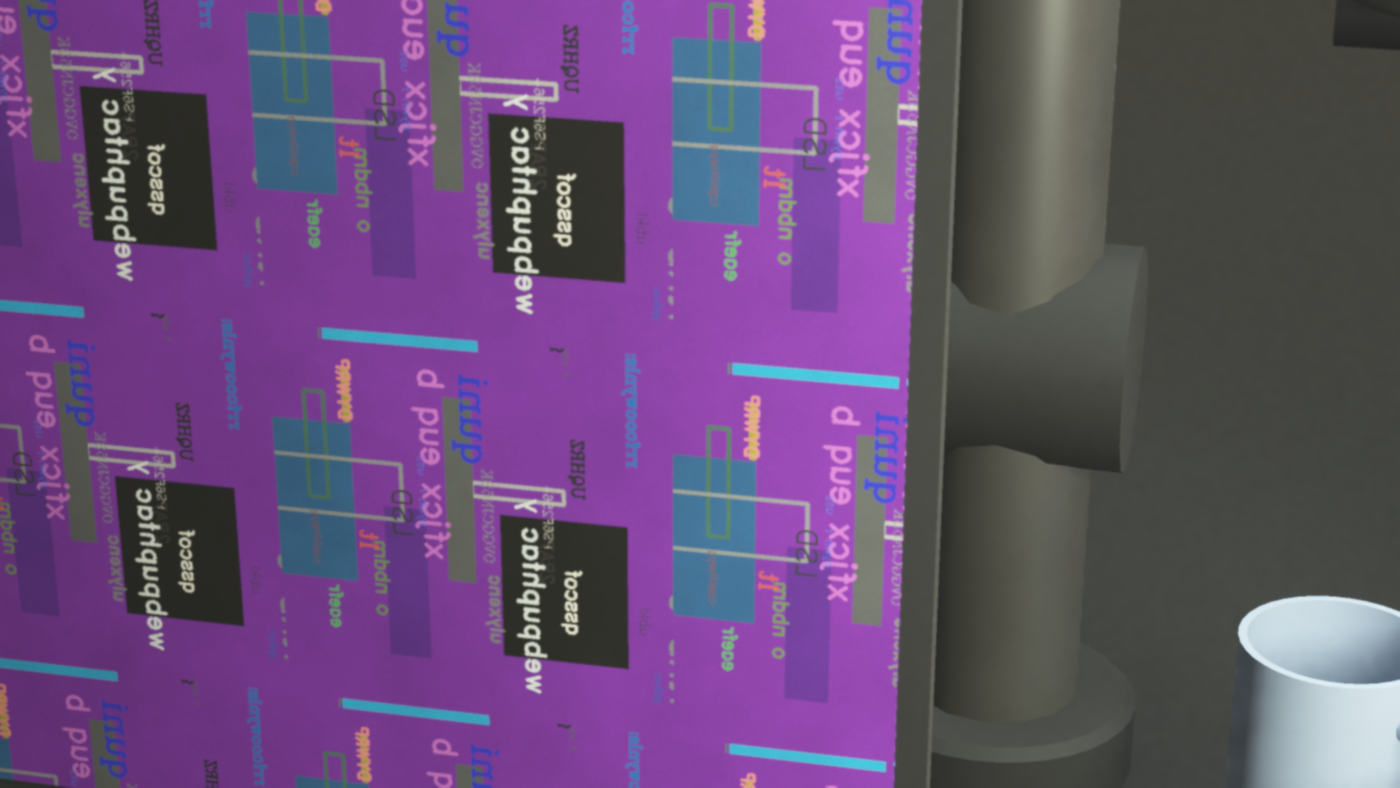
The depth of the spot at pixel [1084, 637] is 112.6cm.
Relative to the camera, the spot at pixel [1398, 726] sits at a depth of 89.5cm.
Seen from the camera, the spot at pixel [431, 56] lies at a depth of 66.0cm.
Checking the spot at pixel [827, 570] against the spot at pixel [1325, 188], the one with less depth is the spot at pixel [827, 570].
